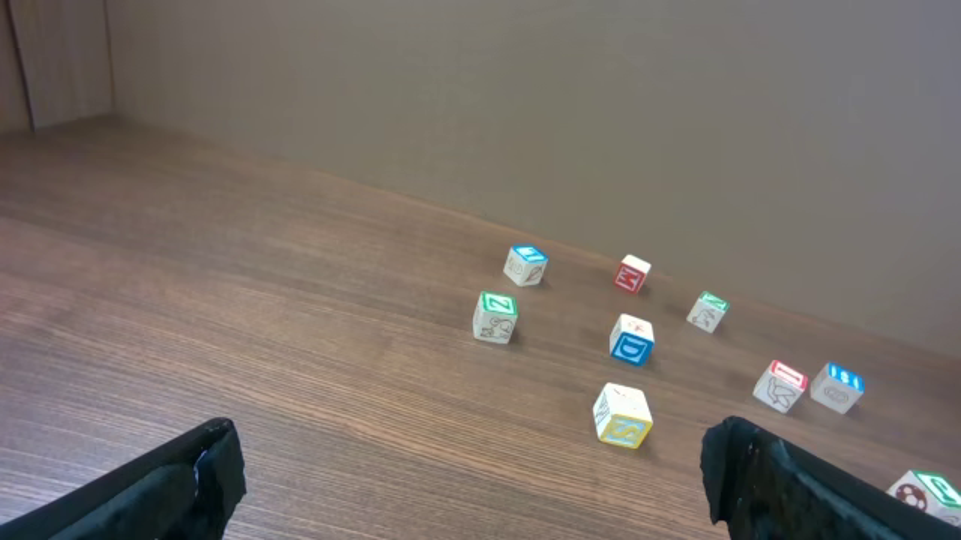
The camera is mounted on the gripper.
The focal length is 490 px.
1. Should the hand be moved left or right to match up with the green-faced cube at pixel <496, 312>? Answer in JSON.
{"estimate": "right"}
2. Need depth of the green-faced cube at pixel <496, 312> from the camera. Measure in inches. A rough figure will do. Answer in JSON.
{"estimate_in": 16}
